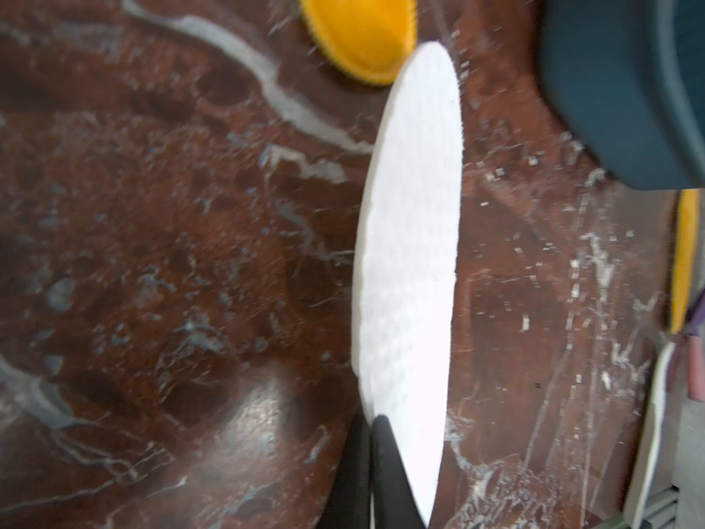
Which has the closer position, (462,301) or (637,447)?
(462,301)

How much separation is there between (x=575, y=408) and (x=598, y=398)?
55 mm

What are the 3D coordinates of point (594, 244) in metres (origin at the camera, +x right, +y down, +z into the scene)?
(0.236, -0.019, 0.271)

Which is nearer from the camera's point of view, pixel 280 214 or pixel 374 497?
pixel 374 497

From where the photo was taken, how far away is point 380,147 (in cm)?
8.2

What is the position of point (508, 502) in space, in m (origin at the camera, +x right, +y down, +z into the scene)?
(0.121, 0.172, 0.221)

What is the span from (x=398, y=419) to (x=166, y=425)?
0.08 m

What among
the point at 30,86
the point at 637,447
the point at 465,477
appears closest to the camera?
the point at 30,86

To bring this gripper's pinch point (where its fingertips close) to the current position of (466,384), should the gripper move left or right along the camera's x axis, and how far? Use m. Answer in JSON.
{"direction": "right", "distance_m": 0.066}

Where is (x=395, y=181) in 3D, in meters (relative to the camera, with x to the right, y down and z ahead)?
(0.013, -0.024, 0.090)

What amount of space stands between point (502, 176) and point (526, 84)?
6.7 cm

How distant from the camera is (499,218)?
192 millimetres

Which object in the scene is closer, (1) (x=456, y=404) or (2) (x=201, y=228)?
(2) (x=201, y=228)

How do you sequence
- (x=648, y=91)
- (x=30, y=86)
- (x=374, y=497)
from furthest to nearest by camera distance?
(x=648, y=91) > (x=30, y=86) > (x=374, y=497)

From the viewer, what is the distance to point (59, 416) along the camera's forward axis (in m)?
0.09

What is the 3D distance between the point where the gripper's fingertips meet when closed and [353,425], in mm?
12

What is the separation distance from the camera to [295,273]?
0.12m

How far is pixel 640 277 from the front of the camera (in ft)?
1.14

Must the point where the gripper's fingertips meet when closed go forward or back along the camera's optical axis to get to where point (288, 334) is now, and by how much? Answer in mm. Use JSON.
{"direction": "forward", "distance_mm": 30}

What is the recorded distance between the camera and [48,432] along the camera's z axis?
92 millimetres

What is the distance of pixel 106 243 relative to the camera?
0.313ft

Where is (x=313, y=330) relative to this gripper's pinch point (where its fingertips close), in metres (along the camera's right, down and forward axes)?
(-0.024, -0.023, 0.035)

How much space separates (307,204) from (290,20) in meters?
0.07

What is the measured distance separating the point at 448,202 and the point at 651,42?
13.1cm

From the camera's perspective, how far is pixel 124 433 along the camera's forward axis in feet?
0.33

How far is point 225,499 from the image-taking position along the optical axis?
0.385ft

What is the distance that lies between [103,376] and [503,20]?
0.858 ft
